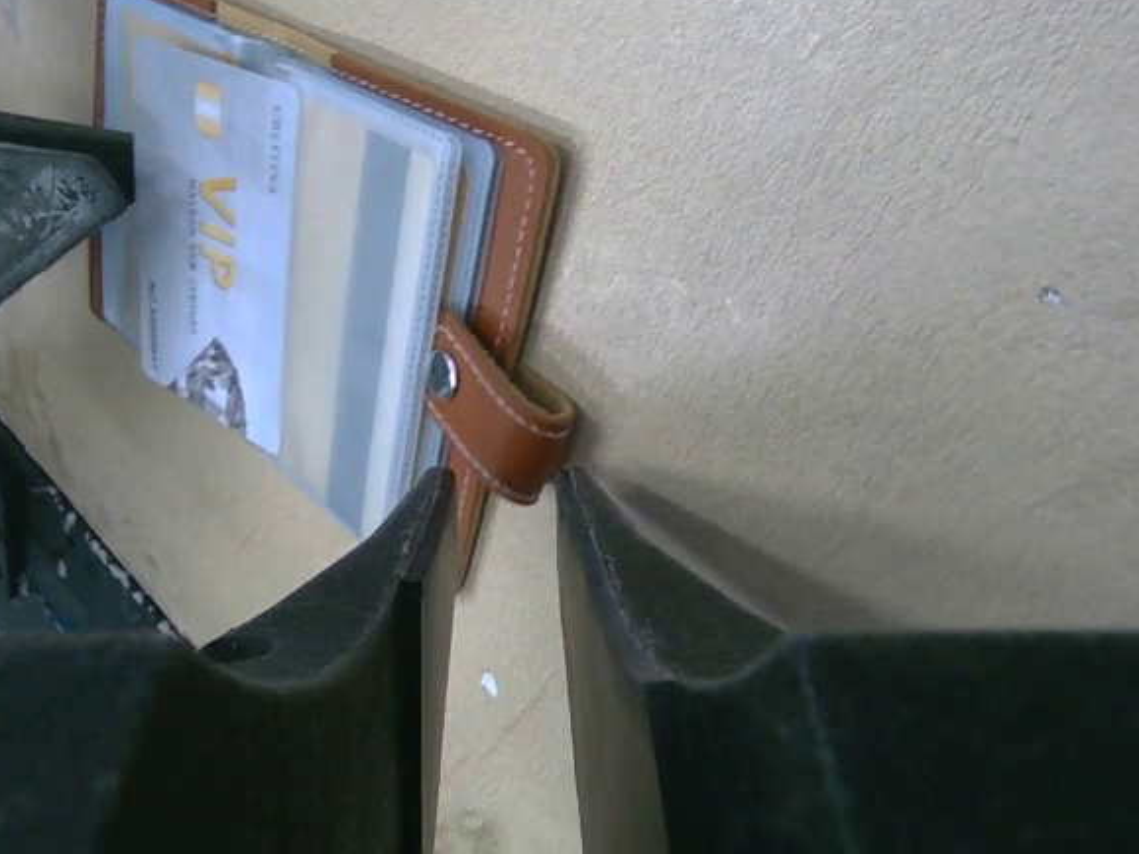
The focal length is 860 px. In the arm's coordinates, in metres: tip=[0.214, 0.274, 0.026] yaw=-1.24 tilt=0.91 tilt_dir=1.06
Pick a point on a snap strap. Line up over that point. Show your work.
Snap strap: at (498, 426)
Going straight down, the gripper lands at: (521, 476)
Gap right in the image ≈ -0.005 m
Gap up in the image ≈ 0.008 m
Image right, in the arm's axes = (cos(yaw), sin(yaw)) = (cos(-1.24), sin(-1.24)) = (0.325, -0.946)
Image up, in the arm's axes = (-sin(yaw), cos(yaw)) = (0.946, 0.325)
Move = gap right × image right + gap up × image up = -0.005 × (0.325, -0.946) + 0.008 × (0.946, 0.325) = (0.006, 0.007) m
Goal = tip + move = (0.214, 0.274) + (0.006, 0.007) = (0.220, 0.281) m
Distance to move = √(0.006² + 0.007²) = 0.009 m
Lined up before moving (within 0.02 m)? 0.009 < 0.02, so yes
